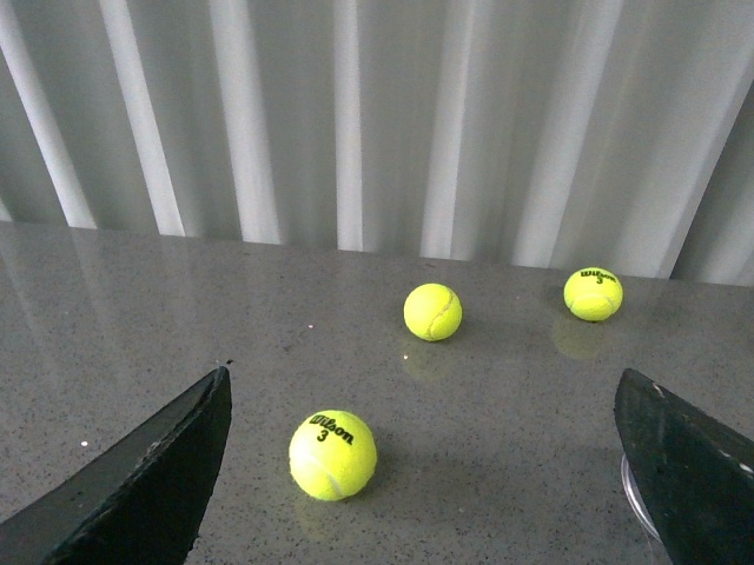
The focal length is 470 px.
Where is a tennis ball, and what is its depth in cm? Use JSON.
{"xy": [332, 454], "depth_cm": 34.9}
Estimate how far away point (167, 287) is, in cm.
63.8
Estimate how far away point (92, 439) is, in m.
0.417
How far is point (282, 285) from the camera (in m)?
0.654
